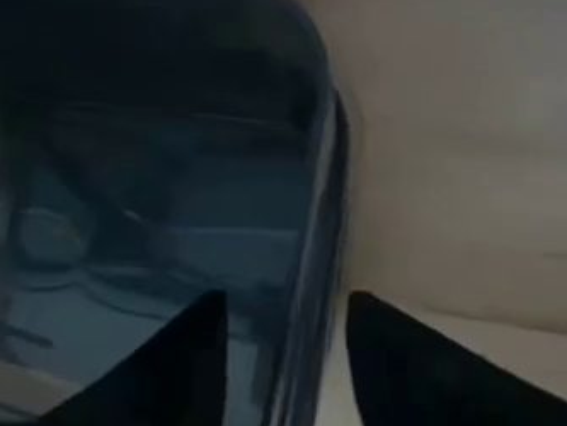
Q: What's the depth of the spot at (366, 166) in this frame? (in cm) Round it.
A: ~23 cm
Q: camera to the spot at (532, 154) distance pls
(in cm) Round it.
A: ~21 cm
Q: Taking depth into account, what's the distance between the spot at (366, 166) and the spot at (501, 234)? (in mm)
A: ~58 mm
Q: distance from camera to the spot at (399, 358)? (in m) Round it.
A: ~0.08 m
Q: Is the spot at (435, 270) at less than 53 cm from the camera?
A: yes
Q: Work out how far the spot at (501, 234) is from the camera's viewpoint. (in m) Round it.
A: ~0.22 m
